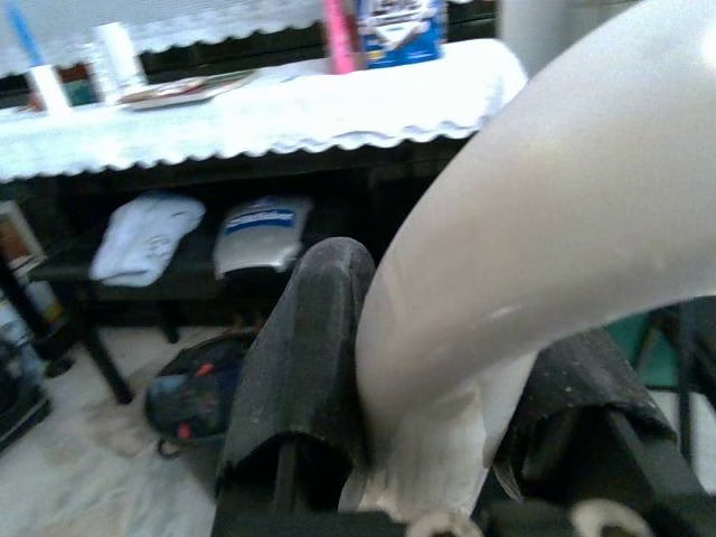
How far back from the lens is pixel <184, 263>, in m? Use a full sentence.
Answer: The estimated depth of pixel <184, 263> from the camera is 0.905 m.
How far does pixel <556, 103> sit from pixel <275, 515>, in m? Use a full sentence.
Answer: Measured in 3D, the distance from pixel <275, 515> to pixel <556, 103> is 0.072 m.
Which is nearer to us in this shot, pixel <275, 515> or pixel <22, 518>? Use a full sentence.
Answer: Looking at pixel <275, 515> and pixel <22, 518>, the camera sits closer to pixel <275, 515>.
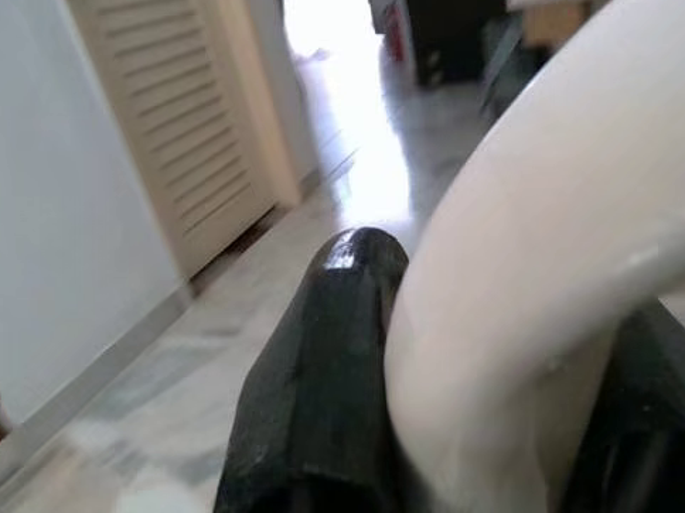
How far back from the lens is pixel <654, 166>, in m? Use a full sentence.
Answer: The estimated depth of pixel <654, 166> from the camera is 0.059 m.
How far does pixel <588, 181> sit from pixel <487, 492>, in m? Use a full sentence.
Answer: Measured in 3D, the distance from pixel <487, 492> to pixel <588, 181> is 0.036 m.
